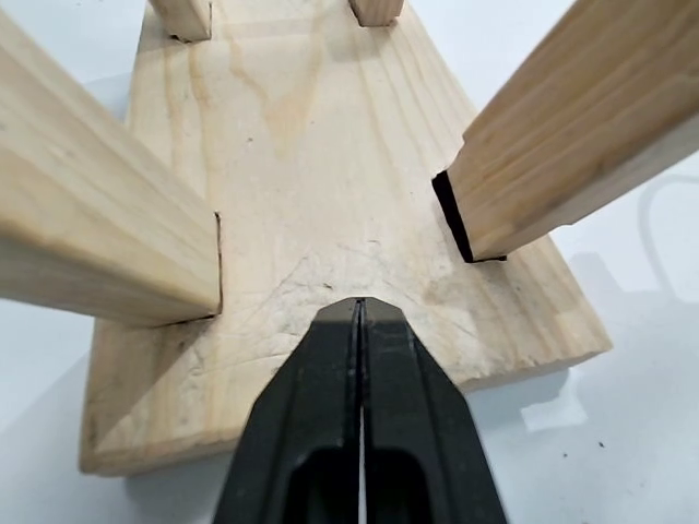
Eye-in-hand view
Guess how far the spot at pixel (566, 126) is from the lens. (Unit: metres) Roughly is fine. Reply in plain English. Around 0.08 metres.
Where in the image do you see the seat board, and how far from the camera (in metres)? (318, 219), 0.12 metres
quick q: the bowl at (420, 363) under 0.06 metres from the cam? I can't find the bowl in this picture.
